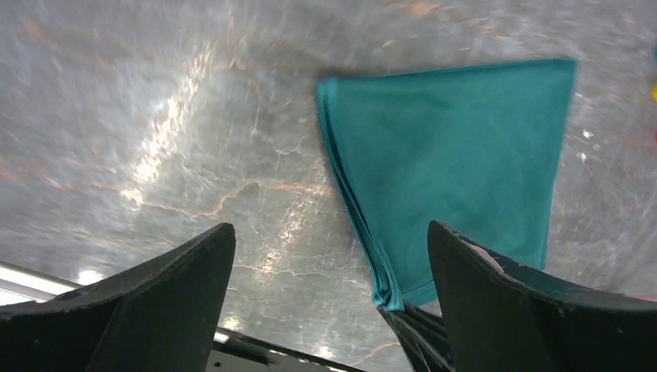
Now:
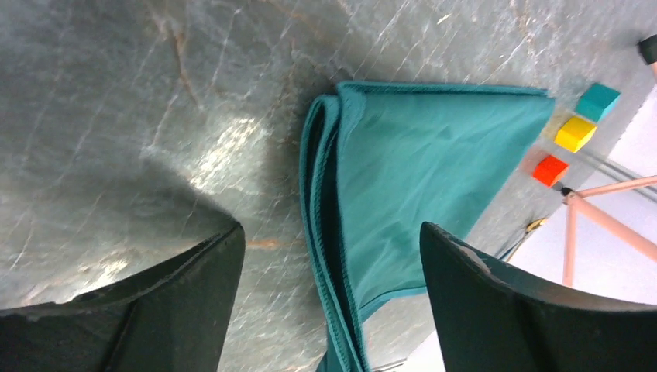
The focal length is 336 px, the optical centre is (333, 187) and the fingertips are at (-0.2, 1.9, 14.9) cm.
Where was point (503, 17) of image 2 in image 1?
[442, 27]
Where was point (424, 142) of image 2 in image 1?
[427, 114]
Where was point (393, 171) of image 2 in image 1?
[405, 141]
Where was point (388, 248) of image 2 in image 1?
[446, 210]
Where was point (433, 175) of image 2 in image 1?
[462, 141]
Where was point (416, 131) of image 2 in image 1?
[409, 105]
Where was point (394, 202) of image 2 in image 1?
[425, 172]
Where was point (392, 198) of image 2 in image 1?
[419, 168]
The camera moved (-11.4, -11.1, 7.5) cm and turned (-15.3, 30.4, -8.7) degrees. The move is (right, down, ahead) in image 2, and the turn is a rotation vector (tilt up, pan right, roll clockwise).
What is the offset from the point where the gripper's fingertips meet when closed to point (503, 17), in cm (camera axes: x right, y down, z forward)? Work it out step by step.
Match in image 1: (442, 27)
Lens distortion: small
Without the rotation = (442, 27) rotated by (15.3, -30.4, 8.7) degrees = (295, -83)
Shift in x = 295 - 503 = -208 px
Pixels from centre = 295 - 333 = -38 px
Depth = (focal length * move right - pixels from centre * move ahead) / shift = (336 * (-11.4) - (-38) * 7.5) / (-208) = (-3830.4 - (-285)) / (-208) = -3545.4 / (-208) = 17.0 cm
Right of the camera = (x - centre x) * depth / focal length = (503 - 333) * 17.0 / 336 = 8.6 cm
Down from the camera = (y - centre y) * depth / focal length = (17 - 187) * 17.0 / 336 = -8.6 cm
From the fingertips = (right, down, depth) - fingertips = (8.6, -8.6, 17.0) - (-0.2, 1.9, 14.9) = (8.8, -10.5, 2.1) cm
Between the fingers? no
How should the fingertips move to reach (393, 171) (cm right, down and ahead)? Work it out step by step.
Match in image 1: (405, 141)
Lens distortion: small
Without the rotation = (405, 141) rotated by (15.3, -30.4, 8.7) degrees = (235, 38)
Shift in x = 235 - 393 = -158 px
Pixels from centre = 235 - 333 = -98 px
Depth = (focal length * move right - pixels from centre * move ahead) / shift = (336 * (-11.4) - (-98) * 7.5) / (-158) = (-3830.4 - (-735)) / (-158) = -3095.4 / (-158) = 19.6 cm
Right of the camera = (x - centre x) * depth / focal length = (393 - 333) * 19.6 / 336 = 3.5 cm
Down from the camera = (y - centre y) * depth / focal length = (171 - 187) * 19.6 / 336 = -0.9 cm
From the fingertips = (right, down, depth) - fingertips = (3.5, -0.9, 19.6) - (-0.2, 1.9, 14.9) = (3.7, -2.8, 4.7) cm
Between the fingers? no
